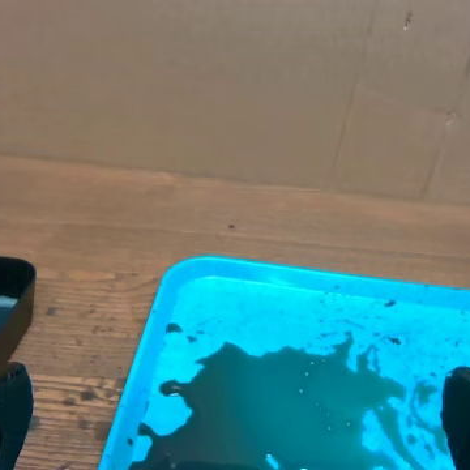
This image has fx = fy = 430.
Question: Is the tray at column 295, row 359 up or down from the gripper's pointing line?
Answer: Down.

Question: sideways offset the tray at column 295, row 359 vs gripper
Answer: Right: 4.4 cm.

